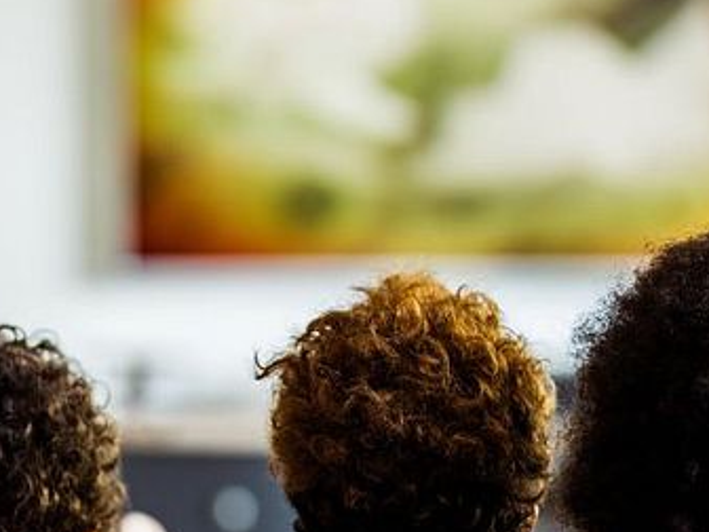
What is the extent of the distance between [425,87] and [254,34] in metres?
0.39

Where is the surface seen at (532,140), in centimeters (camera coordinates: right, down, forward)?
(39, -27, 384)

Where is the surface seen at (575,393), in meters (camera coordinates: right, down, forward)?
(0.13, 0.08, 1.06)

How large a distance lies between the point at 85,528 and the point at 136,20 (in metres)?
2.66

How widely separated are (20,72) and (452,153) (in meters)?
0.96

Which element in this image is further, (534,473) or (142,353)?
(142,353)

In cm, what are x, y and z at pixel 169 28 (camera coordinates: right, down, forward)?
(-40, -51, 379)

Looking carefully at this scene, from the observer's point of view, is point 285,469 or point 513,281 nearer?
point 285,469

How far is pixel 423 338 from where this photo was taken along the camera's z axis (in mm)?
1169

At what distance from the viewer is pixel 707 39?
384cm

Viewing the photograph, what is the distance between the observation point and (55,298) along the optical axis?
12.5 feet

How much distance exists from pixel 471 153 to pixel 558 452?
108 inches

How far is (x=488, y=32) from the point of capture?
12.6 feet

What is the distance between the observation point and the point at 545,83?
3.84 metres

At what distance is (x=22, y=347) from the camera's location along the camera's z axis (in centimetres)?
125

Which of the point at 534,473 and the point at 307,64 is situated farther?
the point at 307,64

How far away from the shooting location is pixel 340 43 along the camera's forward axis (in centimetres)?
382

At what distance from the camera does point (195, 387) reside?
3.76 m

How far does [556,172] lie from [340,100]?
0.49 metres

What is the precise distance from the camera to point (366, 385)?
115 centimetres

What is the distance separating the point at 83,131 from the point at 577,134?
1077 mm
